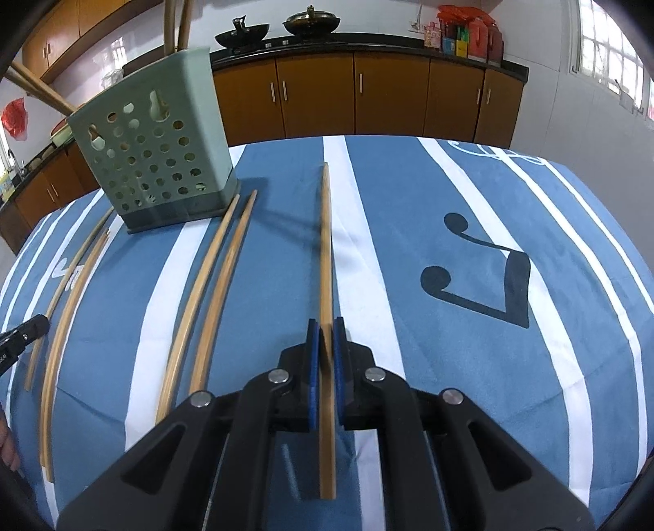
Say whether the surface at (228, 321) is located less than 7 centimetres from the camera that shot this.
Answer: nope
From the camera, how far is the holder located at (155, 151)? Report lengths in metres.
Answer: 0.146 metres
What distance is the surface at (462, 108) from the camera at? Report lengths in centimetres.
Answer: 110.6 centimetres
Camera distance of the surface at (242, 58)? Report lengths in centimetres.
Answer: 83.5 centimetres
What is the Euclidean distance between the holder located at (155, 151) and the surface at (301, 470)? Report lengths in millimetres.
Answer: 225 millimetres
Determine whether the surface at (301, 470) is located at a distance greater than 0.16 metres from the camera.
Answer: nope
